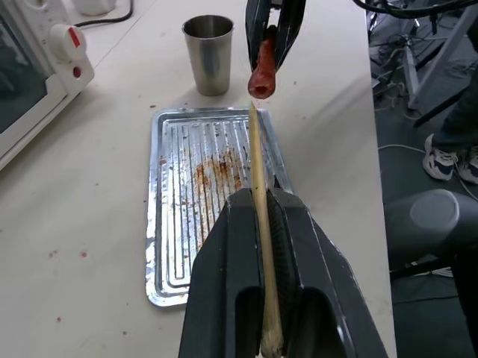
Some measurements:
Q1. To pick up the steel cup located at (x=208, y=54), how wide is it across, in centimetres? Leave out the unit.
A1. 5.0

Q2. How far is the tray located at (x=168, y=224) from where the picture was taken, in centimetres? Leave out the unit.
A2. 26.3

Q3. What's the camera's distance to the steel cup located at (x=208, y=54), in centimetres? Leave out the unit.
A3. 34.4

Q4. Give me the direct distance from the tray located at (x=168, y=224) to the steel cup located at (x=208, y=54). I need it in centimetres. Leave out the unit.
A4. 20.7

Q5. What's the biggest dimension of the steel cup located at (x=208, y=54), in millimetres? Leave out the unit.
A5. 98

